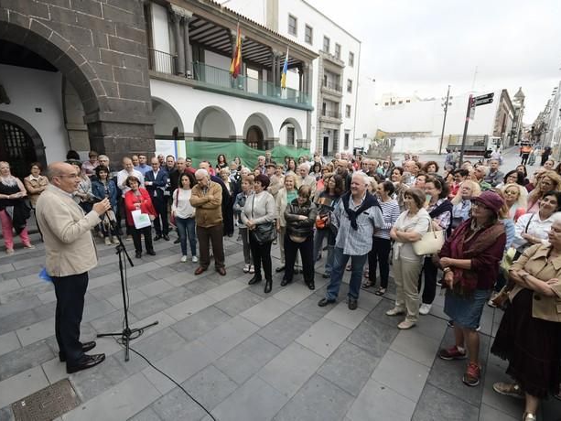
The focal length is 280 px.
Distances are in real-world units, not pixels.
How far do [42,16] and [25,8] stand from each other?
0.29 metres

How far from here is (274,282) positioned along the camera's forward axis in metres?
4.63

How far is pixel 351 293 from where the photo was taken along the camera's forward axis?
12.6 feet

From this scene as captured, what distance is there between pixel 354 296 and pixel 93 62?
26.1 feet

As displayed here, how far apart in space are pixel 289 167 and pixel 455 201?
14.5 feet

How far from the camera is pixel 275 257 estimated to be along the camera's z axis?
18.6ft

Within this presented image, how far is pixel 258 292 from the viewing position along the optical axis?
4.25 metres

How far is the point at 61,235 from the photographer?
2292 mm

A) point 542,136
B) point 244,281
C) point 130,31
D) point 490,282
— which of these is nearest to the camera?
point 490,282

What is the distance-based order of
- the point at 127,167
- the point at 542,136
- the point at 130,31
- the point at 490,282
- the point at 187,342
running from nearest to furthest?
the point at 490,282
the point at 187,342
the point at 127,167
the point at 130,31
the point at 542,136

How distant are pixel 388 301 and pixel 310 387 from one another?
2.02 metres

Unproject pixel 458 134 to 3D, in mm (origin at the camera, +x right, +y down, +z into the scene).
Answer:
(27339, -11564, 43118)

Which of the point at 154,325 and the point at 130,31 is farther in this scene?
the point at 130,31

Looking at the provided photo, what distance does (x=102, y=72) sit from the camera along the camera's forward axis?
687 centimetres

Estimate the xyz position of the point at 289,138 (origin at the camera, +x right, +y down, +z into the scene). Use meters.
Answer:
(0.81, -6.49, 25.05)

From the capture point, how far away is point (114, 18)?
272 inches

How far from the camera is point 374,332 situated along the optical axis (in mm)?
3369

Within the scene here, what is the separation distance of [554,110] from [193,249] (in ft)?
166

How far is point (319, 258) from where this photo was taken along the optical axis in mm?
5643

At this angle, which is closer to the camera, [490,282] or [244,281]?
[490,282]

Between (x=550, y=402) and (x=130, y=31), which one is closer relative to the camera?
(x=550, y=402)

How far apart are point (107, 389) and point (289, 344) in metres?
1.80

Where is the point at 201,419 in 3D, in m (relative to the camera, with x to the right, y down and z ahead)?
(-0.64, 1.69, 2.22)
